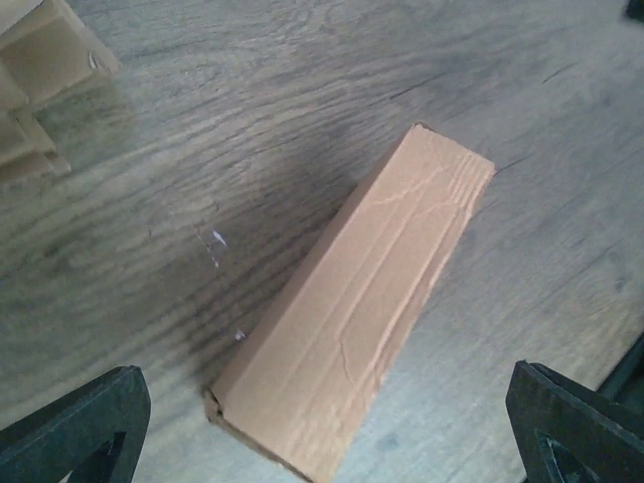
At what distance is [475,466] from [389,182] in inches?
8.41

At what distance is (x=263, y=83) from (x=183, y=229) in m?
0.13

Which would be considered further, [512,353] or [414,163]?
[512,353]

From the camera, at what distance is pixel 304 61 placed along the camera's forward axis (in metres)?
0.32

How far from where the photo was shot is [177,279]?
0.796 ft

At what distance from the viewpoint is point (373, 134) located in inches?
12.59

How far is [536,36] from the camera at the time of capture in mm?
426

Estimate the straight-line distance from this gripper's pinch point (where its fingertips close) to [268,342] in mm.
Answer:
72

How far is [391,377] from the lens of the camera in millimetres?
271

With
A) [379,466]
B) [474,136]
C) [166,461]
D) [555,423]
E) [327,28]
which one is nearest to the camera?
[555,423]

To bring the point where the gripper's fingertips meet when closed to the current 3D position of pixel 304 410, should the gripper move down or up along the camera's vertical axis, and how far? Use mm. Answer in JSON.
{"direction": "down", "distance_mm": 31}

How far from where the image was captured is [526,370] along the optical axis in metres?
0.09

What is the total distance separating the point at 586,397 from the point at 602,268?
1.192 ft

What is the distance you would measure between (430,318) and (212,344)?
15.6 cm

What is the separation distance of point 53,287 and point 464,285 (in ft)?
0.91

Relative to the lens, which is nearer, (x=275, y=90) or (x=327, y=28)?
(x=275, y=90)

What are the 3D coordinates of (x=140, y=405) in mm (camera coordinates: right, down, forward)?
(-44, 38, 92)

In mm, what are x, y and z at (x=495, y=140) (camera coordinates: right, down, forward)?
(157, -97, 363)

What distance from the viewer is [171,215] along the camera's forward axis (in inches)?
9.89

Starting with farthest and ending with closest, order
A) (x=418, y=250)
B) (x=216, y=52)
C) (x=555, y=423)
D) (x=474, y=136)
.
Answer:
(x=474, y=136)
(x=216, y=52)
(x=418, y=250)
(x=555, y=423)

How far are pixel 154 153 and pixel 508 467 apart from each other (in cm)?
33.1

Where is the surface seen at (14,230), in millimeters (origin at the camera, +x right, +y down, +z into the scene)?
(-177, -8, 221)

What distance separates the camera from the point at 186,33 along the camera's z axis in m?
0.29

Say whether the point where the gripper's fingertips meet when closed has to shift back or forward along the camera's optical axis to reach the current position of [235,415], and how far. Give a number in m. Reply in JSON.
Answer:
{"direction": "forward", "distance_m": 0.055}

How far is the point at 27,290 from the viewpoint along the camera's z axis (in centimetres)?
21.6

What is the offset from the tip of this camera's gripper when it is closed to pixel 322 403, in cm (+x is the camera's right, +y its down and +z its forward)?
(-0.2, 2.9, 6.3)
